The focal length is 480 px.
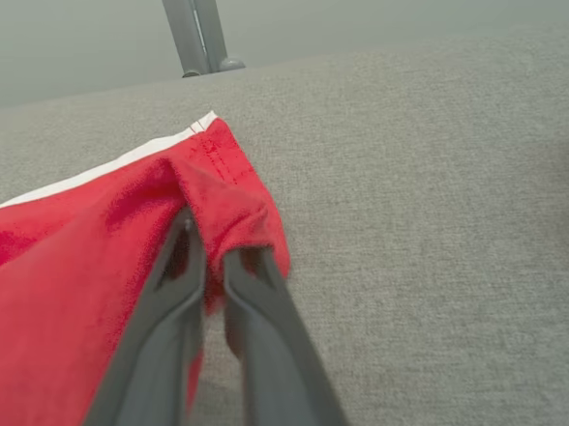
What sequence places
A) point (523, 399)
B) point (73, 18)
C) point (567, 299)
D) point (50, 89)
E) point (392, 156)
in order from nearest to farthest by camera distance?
point (523, 399) → point (567, 299) → point (392, 156) → point (73, 18) → point (50, 89)

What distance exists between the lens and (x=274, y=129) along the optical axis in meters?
0.300

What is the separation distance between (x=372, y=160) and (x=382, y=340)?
0.351ft

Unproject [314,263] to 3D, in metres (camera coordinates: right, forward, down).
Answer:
(0.013, 0.217, 0.022)

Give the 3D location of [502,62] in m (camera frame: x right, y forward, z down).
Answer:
(0.142, 0.335, -0.100)

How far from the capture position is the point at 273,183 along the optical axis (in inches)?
10.19

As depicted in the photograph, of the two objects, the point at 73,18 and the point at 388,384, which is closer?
the point at 388,384

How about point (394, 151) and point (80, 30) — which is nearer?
point (394, 151)

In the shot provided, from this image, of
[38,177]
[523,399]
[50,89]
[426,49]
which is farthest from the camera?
[50,89]

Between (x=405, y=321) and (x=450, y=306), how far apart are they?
1.8 centimetres

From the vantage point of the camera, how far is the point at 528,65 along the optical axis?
32.5 centimetres

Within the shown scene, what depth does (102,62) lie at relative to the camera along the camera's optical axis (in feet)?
2.263

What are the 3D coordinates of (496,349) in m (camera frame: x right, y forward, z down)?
(0.073, 0.183, 0.047)

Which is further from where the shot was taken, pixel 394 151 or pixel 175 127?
pixel 175 127

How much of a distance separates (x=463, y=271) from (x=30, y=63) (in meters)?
0.721

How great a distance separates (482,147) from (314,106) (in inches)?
4.05

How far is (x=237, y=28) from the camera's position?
2.201 feet

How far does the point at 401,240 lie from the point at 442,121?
0.097 metres

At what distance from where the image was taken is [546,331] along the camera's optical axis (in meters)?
0.187

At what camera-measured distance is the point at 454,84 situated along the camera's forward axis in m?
0.315

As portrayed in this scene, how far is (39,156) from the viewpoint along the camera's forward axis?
0.317 meters

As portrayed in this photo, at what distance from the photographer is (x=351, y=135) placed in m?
0.285

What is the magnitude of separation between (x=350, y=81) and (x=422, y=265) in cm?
17.5
